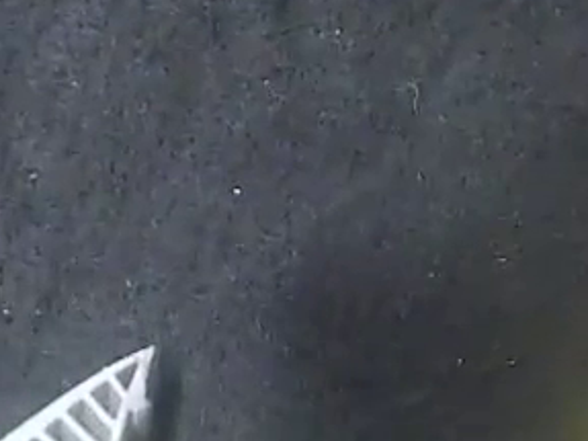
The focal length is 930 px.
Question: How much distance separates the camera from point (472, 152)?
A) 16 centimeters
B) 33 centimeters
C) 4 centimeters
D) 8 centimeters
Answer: A)

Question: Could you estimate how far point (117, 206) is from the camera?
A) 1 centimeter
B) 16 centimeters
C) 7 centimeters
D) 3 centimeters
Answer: B)

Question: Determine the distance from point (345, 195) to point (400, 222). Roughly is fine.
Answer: 1 centimeter

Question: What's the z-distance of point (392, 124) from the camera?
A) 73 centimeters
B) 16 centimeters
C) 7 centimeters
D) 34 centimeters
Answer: B)

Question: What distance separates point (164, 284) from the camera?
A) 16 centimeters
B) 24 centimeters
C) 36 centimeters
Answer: A)

